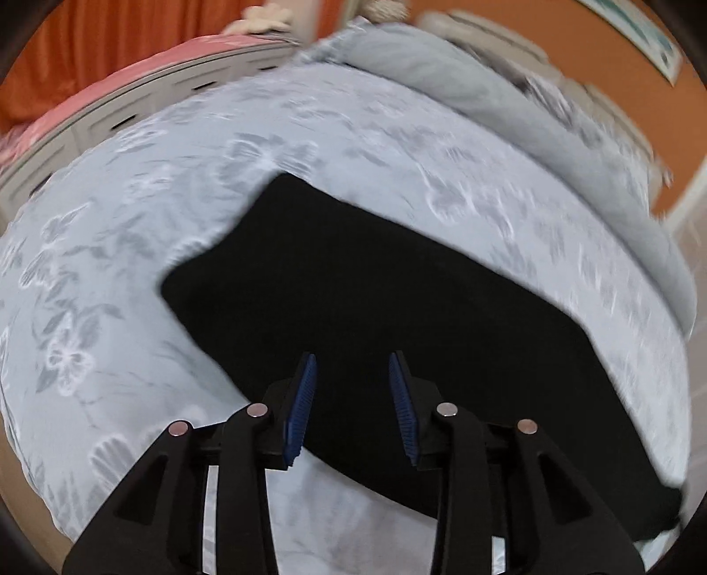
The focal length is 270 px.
0.7 m — is the point at <522, 253> closer than that to the camera?
=> Yes.
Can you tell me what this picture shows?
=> A two-fingered gripper is held above a piece of black fabric spread on a bed with a pale floral cover, with drawers, a curtain and an orange wall in the background.
Compare the depth of the point at <295, 212> and the rolled grey duvet at <508, 101>. Which is farther?
=> The rolled grey duvet at <508, 101>.
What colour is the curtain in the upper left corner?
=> Orange-red
At what distance from the camera does the point at <245, 191> appear (m)? A rough figure will do.
=> 0.26 m.
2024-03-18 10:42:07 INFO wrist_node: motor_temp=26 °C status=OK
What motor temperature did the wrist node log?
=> The wrist node logged a motor temperature of 26 °C.
